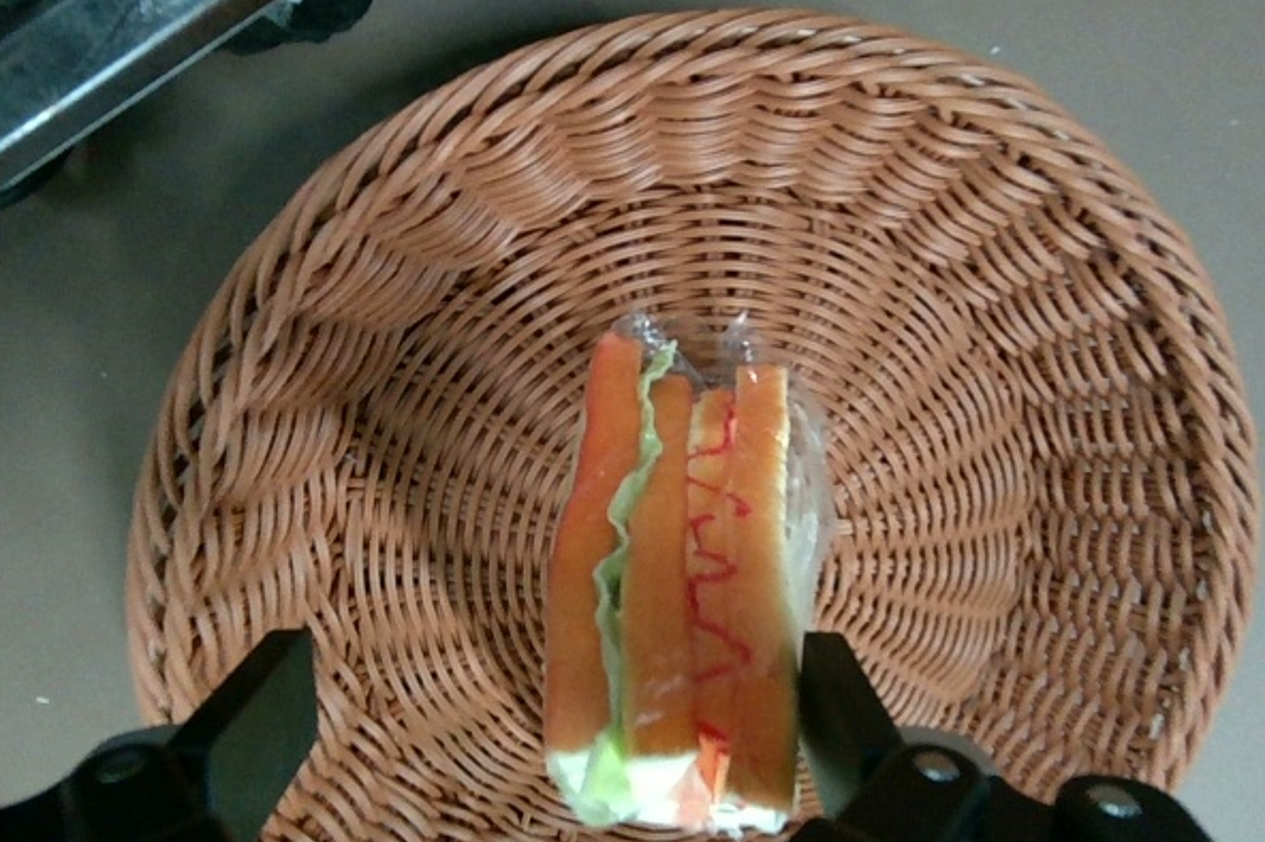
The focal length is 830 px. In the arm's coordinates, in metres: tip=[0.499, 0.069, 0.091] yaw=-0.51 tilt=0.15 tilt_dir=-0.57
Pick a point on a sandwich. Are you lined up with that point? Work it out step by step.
Sandwich: at (684, 567)
Going straight down, the gripper lands at: (564, 650)
Gap right in the picture: about 0.022 m
Gap up in the picture: about 0.017 m
Picture right, in the arm's axes = (cos(yaw), sin(yaw)) = (cos(-0.51), sin(-0.51)) = (0.873, -0.488)
Picture up, in the arm's axes = (-sin(yaw), cos(yaw)) = (0.488, 0.873)
Move = gap right * picture right + gap up * picture up = 0.022 * (0.873, -0.488) + 0.017 * (0.488, 0.873) = (0.028, 0.004) m
New position = tip + move = (0.499, 0.069) + (0.028, 0.004) = (0.527, 0.073) m
Length of the move = sqrt(0.028^2 + 0.004^2) = 0.028 m
Lined up (within 0.02 m)? 0.028 >= 0.02, so no
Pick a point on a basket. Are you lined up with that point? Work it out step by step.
Basket: at (364, 353)
Going straight down, the gripper lands at: (564, 650)
Gap right in the picture: about -0.045 m
Gap up in the picture: about 0.052 m
Picture right, in the arm's axes = (cos(yaw), sin(yaw)) = (cos(-0.51), sin(-0.51)) = (0.873, -0.488)
Picture up, in the arm's axes = (-sin(yaw), cos(yaw)) = (0.488, 0.873)
Move = gap right * picture right + gap up * picture up = -0.045 * (0.873, -0.488) + 0.052 * (0.488, 0.873) = (-0.014, 0.067) m
New position = tip + move = (0.499, 0.069) + (-0.014, 0.067) = (0.485, 0.136) m
Length of the move = sqrt((-0.014)^2 + 0.067^2) = 0.068 m
Lined up (within 0.02 m)? 0.068 >= 0.02, so no
